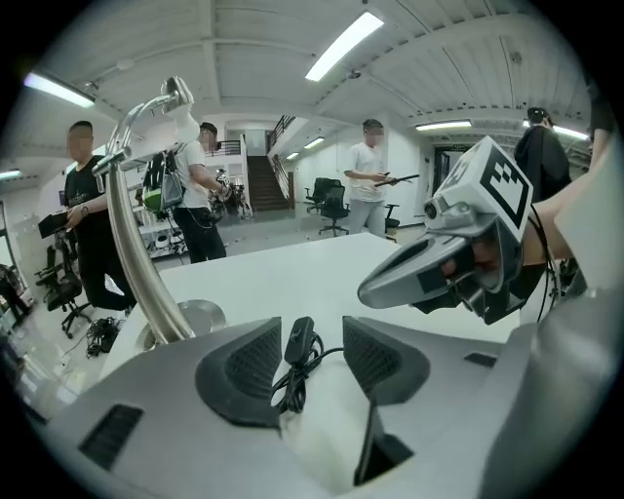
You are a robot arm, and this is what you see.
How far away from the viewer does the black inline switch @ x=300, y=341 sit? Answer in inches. about 6.0 in
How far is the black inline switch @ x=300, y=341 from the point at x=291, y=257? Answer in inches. about 11.8 in
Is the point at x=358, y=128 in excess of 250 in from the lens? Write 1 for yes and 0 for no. 0
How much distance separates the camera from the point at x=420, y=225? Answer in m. about 3.959 m
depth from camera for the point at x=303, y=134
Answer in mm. about 3797 mm
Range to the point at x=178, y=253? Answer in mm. about 1917 mm
